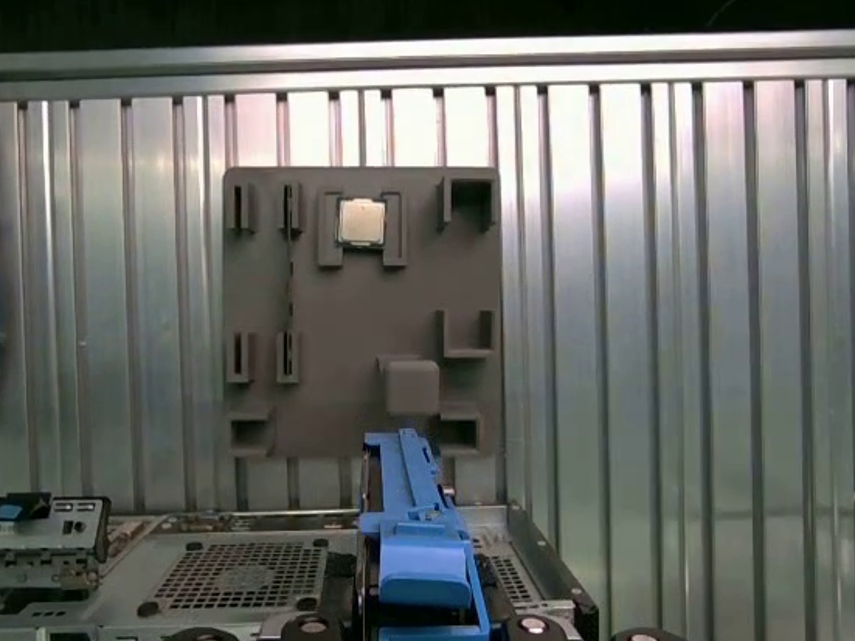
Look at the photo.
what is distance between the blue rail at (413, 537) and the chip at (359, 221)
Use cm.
Looks like 33.6 centimetres.

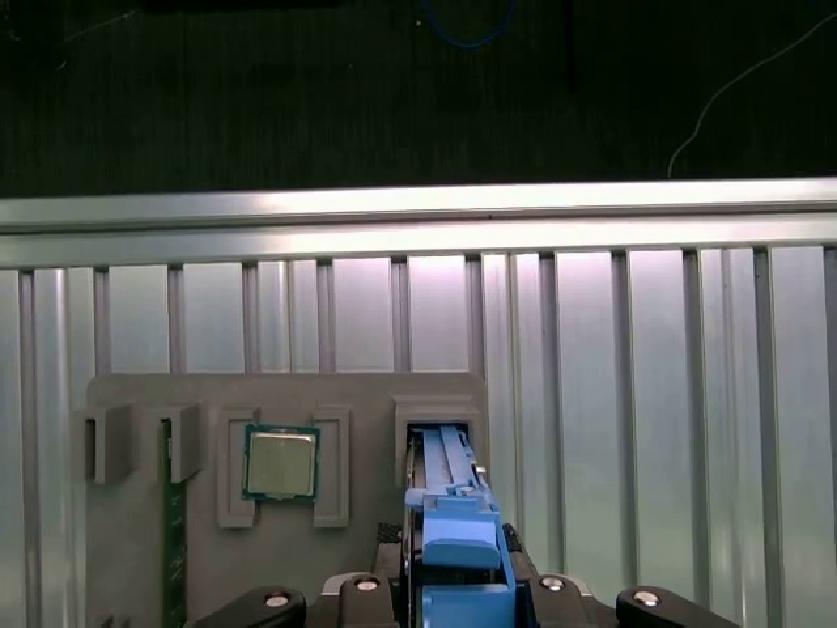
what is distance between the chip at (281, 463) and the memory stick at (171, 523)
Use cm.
Looks like 6.1 centimetres.

